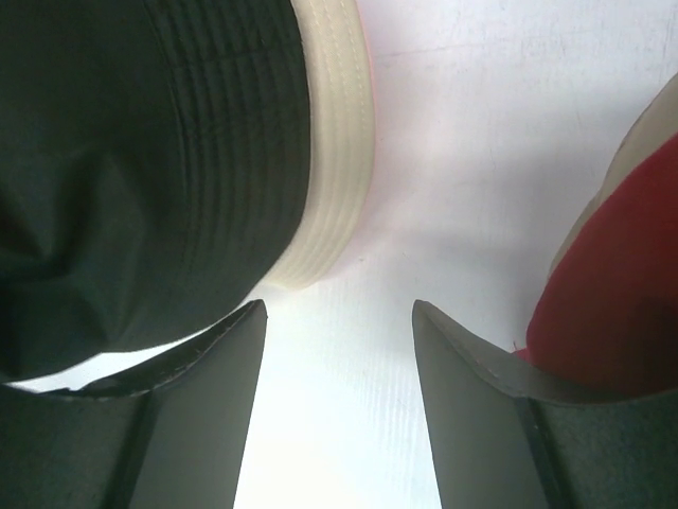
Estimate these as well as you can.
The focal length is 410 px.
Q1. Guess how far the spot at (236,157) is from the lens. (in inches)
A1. ~6.5 in

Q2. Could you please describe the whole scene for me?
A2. A black hat with a stitched brim is on the left, overlapping a cream-coloured brim. Red and beige fabric items are partly in view on the right, and everything rests on a pale surface. Two dark gripper fingers reach in from the bottom edge.

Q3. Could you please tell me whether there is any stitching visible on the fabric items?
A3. Yes, rows of stitching are visible on the fabric.

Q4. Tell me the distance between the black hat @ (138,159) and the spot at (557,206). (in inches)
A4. ~8.5 in

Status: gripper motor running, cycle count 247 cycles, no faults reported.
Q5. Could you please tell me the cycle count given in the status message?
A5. 247 cycles

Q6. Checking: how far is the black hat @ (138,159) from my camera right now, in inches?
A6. ~5.8 in

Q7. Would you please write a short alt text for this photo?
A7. A gripper's view of a black hat overlapping a cream brim on a pale surface, with red and beige fabric at the right.

